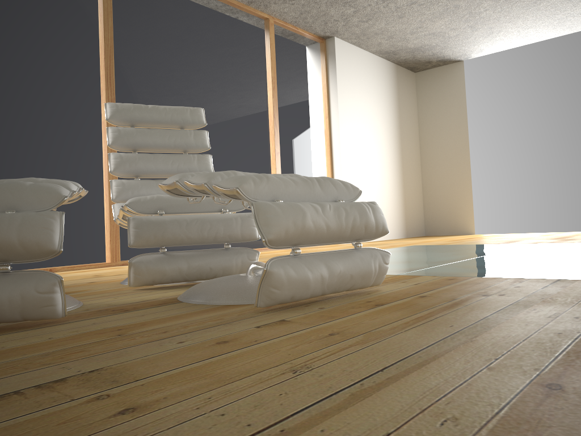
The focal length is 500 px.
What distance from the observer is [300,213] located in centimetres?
141

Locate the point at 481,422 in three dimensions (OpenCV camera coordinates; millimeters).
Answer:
(213, 244, 559)

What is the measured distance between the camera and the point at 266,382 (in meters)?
0.74

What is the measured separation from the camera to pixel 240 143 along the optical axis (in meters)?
4.83

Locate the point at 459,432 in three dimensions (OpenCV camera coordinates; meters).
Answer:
(0.18, 0.24, 0.54)

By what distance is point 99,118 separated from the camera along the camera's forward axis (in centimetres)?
372

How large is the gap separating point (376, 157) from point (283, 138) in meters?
1.66

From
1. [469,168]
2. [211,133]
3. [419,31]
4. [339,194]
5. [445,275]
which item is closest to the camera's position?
[339,194]

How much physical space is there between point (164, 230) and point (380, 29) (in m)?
4.57

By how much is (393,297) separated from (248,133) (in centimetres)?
361

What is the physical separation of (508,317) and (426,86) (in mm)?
6775

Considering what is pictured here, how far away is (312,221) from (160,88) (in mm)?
3116

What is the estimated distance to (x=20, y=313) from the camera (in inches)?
50.5

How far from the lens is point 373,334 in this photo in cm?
103

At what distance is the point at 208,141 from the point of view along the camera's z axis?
2.94 metres

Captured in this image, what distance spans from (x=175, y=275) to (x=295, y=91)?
3819 millimetres

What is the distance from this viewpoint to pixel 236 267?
219 centimetres

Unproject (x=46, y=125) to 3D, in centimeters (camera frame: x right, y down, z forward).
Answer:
(-166, -52, 342)

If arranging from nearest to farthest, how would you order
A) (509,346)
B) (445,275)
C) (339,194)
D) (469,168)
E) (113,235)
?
(509,346), (339,194), (445,275), (113,235), (469,168)

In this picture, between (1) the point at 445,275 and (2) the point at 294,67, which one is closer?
(1) the point at 445,275

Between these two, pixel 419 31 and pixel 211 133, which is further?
pixel 419 31

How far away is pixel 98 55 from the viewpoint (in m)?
3.75
